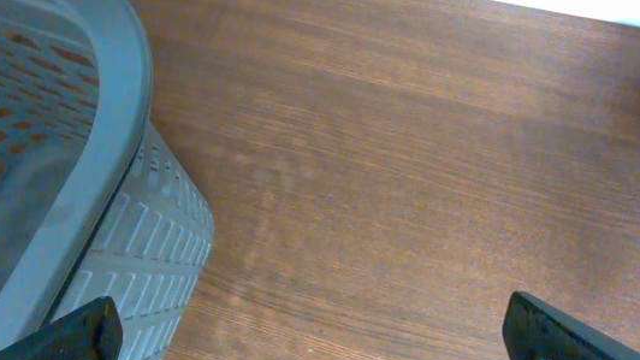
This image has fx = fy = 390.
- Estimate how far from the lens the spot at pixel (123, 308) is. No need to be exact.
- 217 mm
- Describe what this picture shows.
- A grey-blue plastic basket with holes in its sides stands on a brown wood-grain surface, with dark gripper tips showing at the bottom corners.
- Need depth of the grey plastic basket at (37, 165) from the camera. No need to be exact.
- 405 mm
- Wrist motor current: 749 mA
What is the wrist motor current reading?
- The wrist motor current is 749 mA.
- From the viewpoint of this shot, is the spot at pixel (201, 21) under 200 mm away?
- nope
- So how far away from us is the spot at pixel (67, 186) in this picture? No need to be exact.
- 133 mm
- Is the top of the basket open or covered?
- The top of the basket is open.
